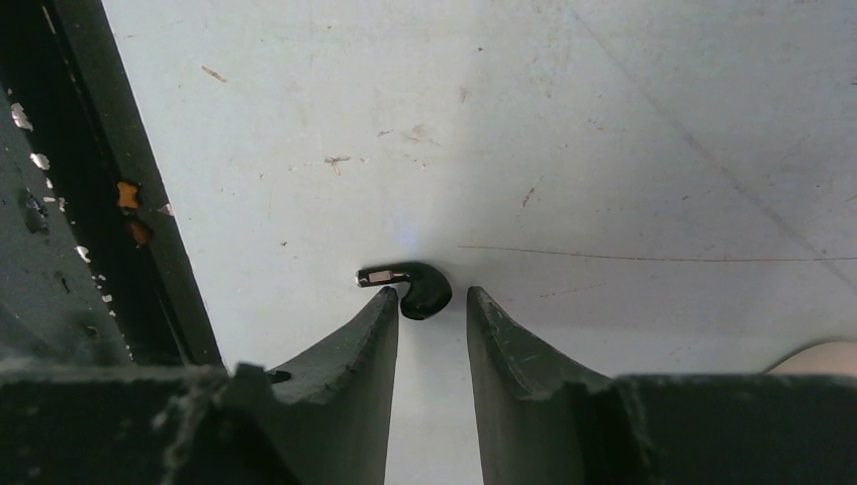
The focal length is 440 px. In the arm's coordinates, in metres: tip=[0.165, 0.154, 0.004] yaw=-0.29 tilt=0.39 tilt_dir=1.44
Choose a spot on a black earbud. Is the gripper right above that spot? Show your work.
Black earbud: pixel (426, 298)
Spot straight below the gripper: (430, 295)
Gap right in the image ~ -0.001 m
Gap up in the image ~ 0.000 m
Image right, in the arm's axes = (cos(yaw), sin(yaw)) = (cos(-0.29), sin(-0.29)) = (0.958, -0.286)
Image up, in the arm's axes = (-sin(yaw), cos(yaw)) = (0.286, 0.958)
Move = gap right * image right + gap up * image up = -0.001 * (0.958, -0.286) + 0.000 * (0.286, 0.958) = (-0.001, 0.000) m
Goal = tip + move = (0.165, 0.154) + (-0.001, 0.000) = (0.164, 0.154) m
Distance to move = sqrt((-0.001)**2 + 0.000**2) = 0.001 m
Lined up (within 0.02 m)? 0.001 < 0.02, so yes
